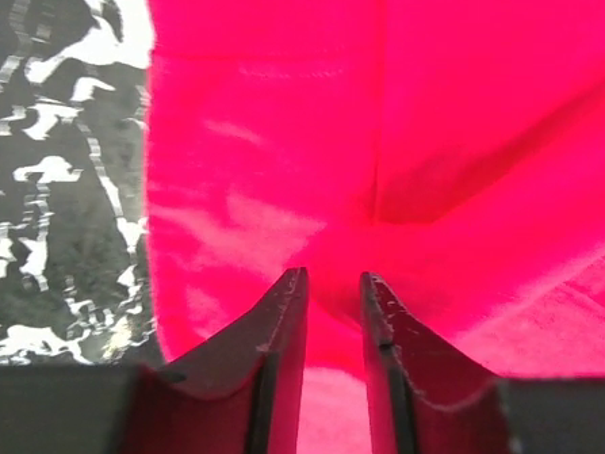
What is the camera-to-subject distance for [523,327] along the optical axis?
0.186 metres

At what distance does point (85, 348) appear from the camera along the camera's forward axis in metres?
0.225

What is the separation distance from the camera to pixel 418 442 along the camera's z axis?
64 mm

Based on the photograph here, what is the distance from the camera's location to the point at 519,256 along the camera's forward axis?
0.540ft

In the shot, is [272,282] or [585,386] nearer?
[585,386]

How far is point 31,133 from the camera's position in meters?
0.189

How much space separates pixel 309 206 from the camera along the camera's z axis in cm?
17.8

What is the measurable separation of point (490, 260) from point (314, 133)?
0.070 metres

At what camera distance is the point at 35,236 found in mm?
206

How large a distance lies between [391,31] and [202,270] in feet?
0.335

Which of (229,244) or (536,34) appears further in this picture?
(229,244)

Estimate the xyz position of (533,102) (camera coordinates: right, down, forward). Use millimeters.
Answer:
(69, -37, 153)

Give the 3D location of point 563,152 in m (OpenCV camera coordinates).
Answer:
(0.079, -0.022, 0.153)

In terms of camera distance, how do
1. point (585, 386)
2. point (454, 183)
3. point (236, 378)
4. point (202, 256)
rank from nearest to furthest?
point (585, 386) < point (236, 378) < point (454, 183) < point (202, 256)

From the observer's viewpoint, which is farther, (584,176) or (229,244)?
(229,244)

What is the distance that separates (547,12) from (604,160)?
46mm

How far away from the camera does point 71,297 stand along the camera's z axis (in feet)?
0.706

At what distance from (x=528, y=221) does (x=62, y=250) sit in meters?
0.168

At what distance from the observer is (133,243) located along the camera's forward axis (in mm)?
201

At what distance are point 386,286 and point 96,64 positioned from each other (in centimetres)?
12.0

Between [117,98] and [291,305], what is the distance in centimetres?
10.1

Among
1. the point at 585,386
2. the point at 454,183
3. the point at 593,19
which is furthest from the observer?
the point at 454,183

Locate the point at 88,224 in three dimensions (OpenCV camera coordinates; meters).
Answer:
(-0.079, -0.001, 0.201)
